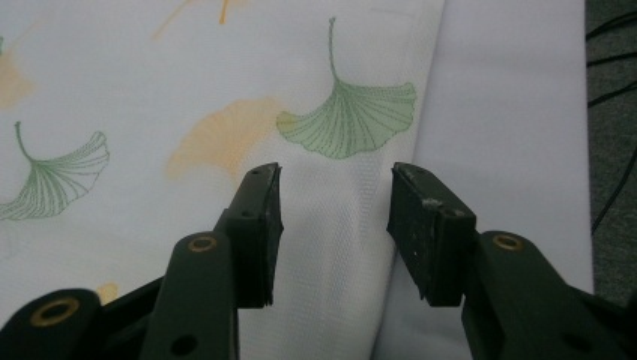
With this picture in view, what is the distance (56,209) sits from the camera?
5.32 inches

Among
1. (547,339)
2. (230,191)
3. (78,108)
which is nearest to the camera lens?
(547,339)

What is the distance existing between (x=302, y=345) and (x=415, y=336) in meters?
0.03

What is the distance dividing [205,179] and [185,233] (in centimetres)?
2.2

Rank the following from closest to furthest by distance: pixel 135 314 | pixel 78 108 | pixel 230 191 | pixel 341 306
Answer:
1. pixel 135 314
2. pixel 341 306
3. pixel 230 191
4. pixel 78 108

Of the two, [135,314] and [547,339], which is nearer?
[547,339]

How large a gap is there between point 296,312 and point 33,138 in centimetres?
14.8

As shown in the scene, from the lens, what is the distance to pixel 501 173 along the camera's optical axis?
115mm

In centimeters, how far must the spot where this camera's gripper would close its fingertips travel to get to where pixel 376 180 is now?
1.3

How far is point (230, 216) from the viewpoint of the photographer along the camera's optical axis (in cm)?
7.7

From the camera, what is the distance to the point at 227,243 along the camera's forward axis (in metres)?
0.07

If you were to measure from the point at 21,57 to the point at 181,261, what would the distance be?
184 millimetres

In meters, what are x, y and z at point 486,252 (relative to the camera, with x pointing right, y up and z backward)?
(0.033, -0.014, -0.063)

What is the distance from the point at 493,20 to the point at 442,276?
12.1 centimetres

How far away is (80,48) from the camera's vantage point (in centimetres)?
16.8

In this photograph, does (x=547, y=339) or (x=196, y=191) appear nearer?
(x=547, y=339)

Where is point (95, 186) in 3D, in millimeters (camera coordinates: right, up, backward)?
(-94, -3, -136)

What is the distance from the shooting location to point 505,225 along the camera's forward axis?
0.11 metres

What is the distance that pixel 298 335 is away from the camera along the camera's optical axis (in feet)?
0.33

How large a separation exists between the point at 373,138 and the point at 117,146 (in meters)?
0.11

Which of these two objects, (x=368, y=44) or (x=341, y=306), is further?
(x=368, y=44)

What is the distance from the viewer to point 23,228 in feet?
0.44

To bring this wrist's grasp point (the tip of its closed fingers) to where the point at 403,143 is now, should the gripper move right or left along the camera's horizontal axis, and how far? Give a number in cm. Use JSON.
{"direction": "right", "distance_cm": 2.2}

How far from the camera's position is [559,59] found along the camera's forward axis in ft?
0.42

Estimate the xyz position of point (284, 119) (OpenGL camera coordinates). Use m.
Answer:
(-0.013, 0.024, -0.131)

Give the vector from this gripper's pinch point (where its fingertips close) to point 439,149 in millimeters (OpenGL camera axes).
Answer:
(35, 18, -6)

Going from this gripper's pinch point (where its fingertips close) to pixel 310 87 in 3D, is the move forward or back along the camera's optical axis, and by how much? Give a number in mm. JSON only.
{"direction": "forward", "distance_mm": 23}
